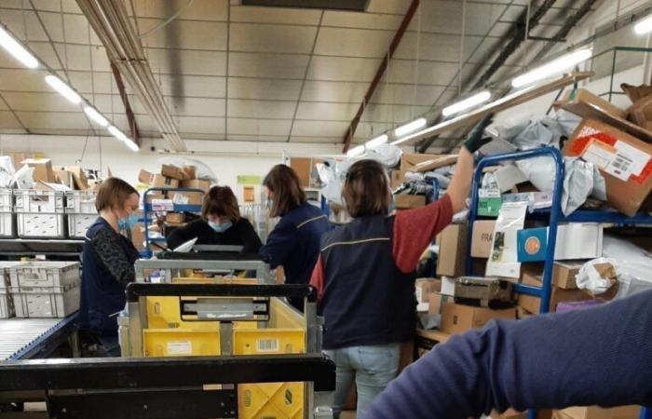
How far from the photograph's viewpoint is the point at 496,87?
8094 mm

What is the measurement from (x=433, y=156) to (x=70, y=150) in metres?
11.0

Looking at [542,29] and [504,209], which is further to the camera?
[542,29]

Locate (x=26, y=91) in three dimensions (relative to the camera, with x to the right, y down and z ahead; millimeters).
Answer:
(-6932, -2728, 8703)

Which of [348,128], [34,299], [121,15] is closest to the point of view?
[34,299]

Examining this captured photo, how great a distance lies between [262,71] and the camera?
26.7 feet

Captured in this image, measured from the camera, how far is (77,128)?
34.7ft

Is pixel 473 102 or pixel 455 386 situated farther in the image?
pixel 473 102

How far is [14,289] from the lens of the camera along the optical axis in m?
2.49

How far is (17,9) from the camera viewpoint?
627 cm

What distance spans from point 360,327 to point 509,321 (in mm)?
1089

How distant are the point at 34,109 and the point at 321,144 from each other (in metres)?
7.55

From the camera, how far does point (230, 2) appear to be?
6234 mm

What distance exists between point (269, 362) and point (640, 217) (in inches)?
77.9

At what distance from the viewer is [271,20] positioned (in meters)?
6.72

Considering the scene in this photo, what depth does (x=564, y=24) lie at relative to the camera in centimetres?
722

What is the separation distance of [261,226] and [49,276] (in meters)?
4.00

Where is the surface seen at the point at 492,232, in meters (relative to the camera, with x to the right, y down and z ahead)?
(0.95, 0.13, 2.14)

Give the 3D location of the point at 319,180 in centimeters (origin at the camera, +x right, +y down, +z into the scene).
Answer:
(-8, -38, 484)

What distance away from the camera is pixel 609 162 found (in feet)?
5.99

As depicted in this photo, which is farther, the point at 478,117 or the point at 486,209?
the point at 478,117

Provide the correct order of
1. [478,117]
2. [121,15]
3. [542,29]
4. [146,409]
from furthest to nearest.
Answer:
[542,29], [478,117], [121,15], [146,409]

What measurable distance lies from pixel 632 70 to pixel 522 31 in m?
2.26
